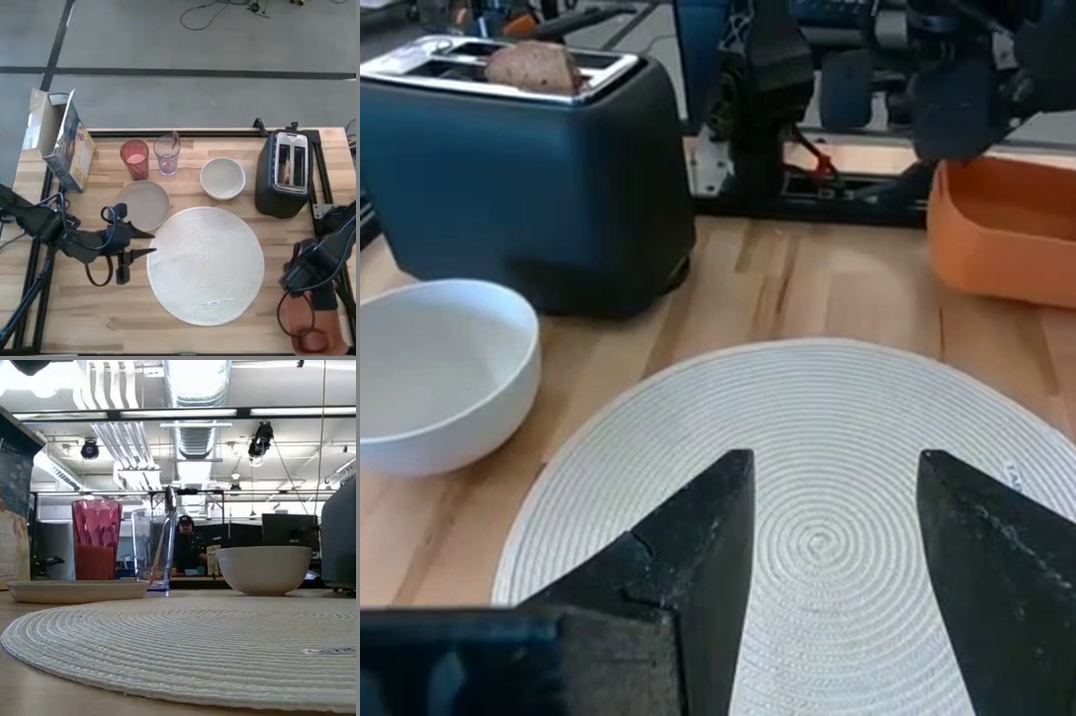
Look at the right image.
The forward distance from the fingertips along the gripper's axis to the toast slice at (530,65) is 0.376 m.
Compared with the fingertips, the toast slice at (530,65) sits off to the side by 0.179 m left.
